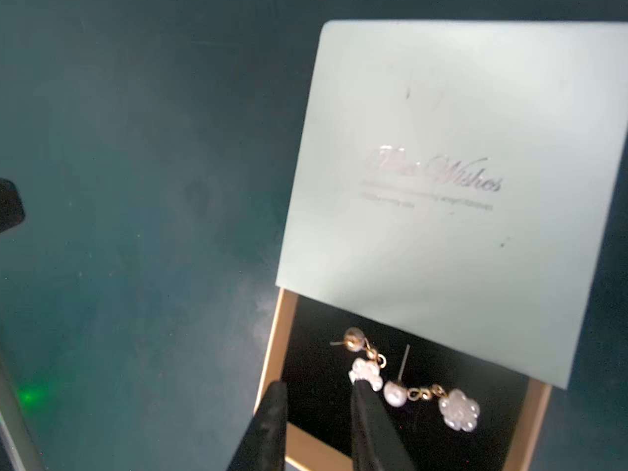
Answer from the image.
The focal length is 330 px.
end effector lateral offset to the mint sleeve at <460, 179>: 1.8 inches to the right
TCP to the mint sleeve at <460, 179> along tool axis: 1.3 inches
